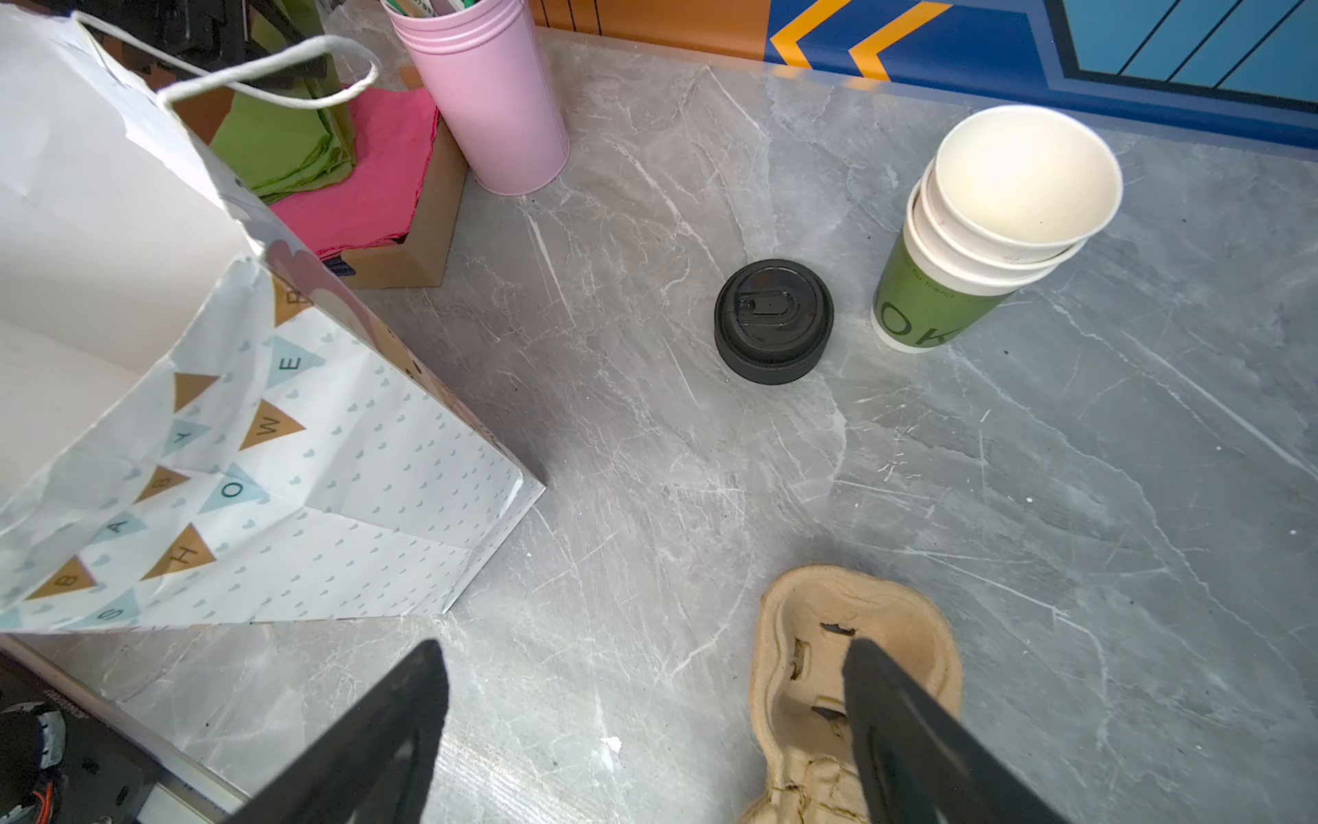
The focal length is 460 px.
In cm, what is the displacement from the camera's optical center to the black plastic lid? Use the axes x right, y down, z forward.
(9.9, -6.6, 34.6)
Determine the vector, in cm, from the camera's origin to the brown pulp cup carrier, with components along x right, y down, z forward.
(11.0, 11.6, 27.6)
